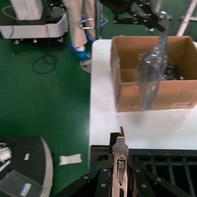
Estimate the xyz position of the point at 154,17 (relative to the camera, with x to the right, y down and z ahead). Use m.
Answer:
(0.125, -0.179, 0.346)

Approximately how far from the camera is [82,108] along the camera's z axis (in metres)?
1.46

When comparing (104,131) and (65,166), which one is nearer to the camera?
(104,131)

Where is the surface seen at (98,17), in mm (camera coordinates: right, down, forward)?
(3, -667, 1330)

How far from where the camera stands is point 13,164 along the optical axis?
0.91 metres

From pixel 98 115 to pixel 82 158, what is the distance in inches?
28.39

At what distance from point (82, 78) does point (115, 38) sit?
107.9cm

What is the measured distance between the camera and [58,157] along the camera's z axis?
3.963 ft

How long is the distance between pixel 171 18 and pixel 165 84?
2.50 meters

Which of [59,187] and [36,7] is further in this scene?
[36,7]

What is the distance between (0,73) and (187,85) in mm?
1769

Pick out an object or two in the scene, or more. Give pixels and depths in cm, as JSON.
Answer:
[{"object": "box", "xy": [163, 92], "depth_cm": 51.1}]

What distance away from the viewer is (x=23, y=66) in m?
1.76

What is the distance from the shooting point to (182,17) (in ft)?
8.16

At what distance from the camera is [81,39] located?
1675mm

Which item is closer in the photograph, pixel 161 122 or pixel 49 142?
pixel 161 122

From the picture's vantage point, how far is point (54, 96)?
152.8 cm

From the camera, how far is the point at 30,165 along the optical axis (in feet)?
2.99
